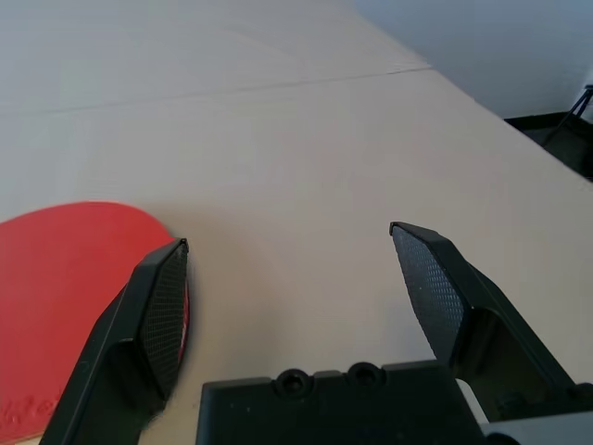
Question: Can you tell me which is farther away, the point at column 437, row 387 or the point at column 62, row 375?
Answer: The more distant is the point at column 62, row 375.

Question: Can you tell if the point at column 467, row 375 is more than 20 centimeters away from the camera? Yes or no?
Answer: no

Question: Which one is closer to the lens, the point at column 493, row 395 or the point at column 86, row 198, in this image?
Answer: It looks like the point at column 493, row 395 is nearer.

Question: The point at column 158, row 363 is how far from the camera?
Answer: It's about 9.4 centimeters away.

